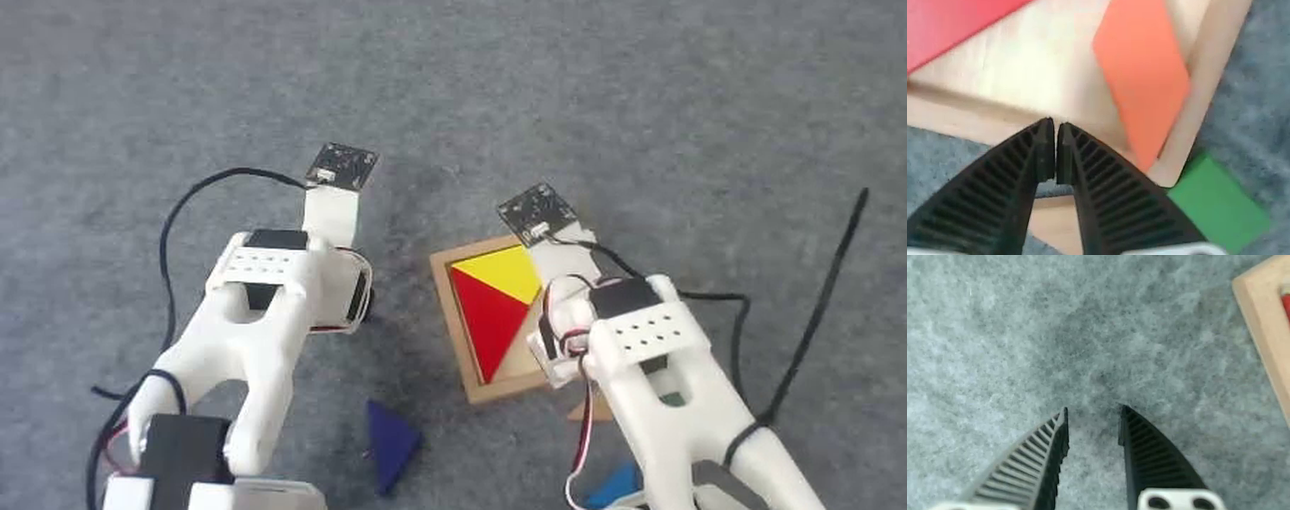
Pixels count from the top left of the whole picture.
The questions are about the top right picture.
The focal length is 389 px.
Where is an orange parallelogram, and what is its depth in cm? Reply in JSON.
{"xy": [1143, 57], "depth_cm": 12.7}
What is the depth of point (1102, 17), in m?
0.128
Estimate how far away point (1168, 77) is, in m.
0.128
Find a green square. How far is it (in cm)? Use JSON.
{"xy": [1218, 203], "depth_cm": 14.0}
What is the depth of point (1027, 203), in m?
0.101
